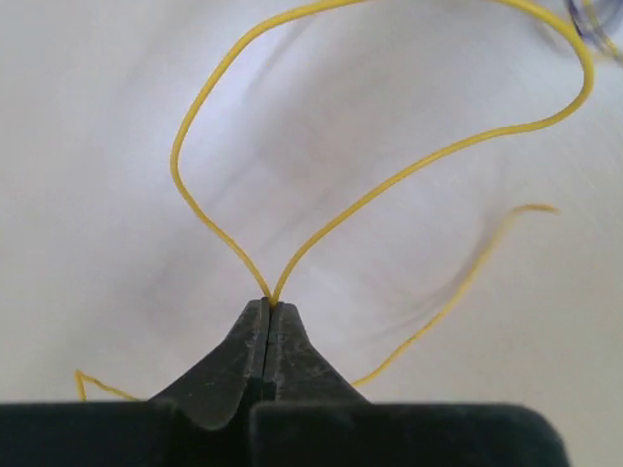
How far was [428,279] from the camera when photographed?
0.694 feet

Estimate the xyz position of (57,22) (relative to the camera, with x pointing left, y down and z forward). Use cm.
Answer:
(9.1, -7.6, 17.7)

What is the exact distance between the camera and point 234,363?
9.3cm

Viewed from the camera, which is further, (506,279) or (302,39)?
(506,279)

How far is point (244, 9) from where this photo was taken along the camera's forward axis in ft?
0.575

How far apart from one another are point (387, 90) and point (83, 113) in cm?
11.6

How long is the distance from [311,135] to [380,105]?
0.027 m

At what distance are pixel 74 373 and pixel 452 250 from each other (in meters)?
0.186

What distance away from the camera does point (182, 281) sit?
0.214 meters

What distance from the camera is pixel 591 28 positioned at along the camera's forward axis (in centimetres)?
17.5

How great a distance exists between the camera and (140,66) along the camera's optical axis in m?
0.182

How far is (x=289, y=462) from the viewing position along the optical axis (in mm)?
31

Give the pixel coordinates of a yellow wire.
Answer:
(391, 97)

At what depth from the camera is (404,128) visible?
0.620ft

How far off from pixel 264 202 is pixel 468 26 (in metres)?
0.097

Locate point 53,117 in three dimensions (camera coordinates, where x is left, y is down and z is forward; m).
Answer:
(0.100, -0.045, 0.190)

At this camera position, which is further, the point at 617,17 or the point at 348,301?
the point at 348,301
